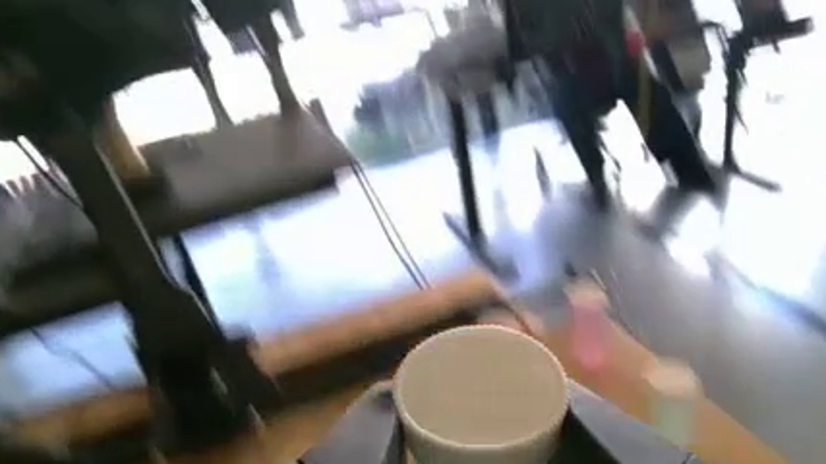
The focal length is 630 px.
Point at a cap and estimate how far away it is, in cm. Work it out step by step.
Position in the image: (478, 387)
Opposite edges: (397, 405), (567, 405)
Size in pixels = 567 - 397 = 170 px
True size ≈ 2.5 cm
Depth = focal length · true size / size in pixels = 630 · 2.5 / 170 = 9.3 cm
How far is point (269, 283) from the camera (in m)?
2.920
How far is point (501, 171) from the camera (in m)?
3.641
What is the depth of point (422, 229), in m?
3.149
